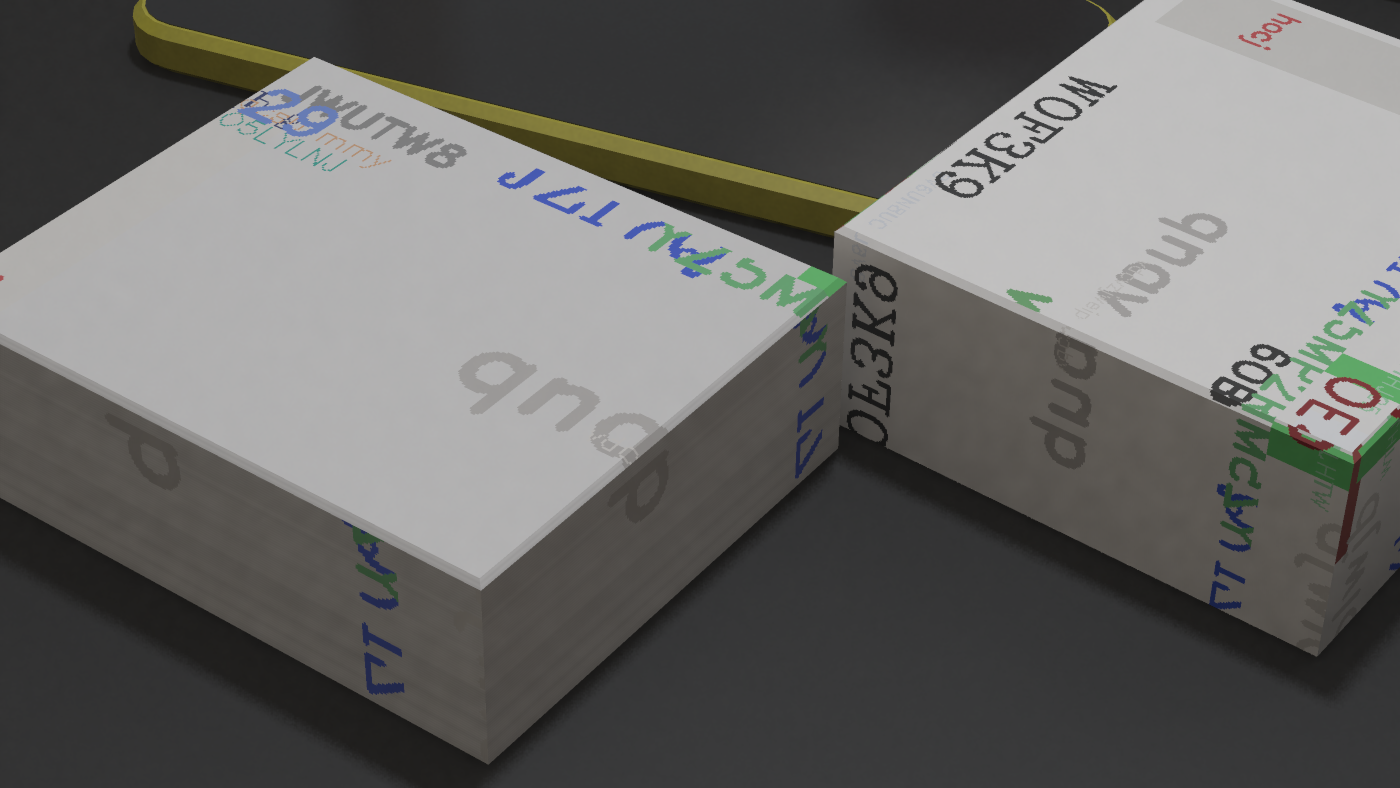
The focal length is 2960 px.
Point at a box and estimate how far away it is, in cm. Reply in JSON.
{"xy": [408, 395], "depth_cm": 34.4}
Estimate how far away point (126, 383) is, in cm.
34.5
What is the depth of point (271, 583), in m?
0.343
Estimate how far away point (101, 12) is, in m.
0.465
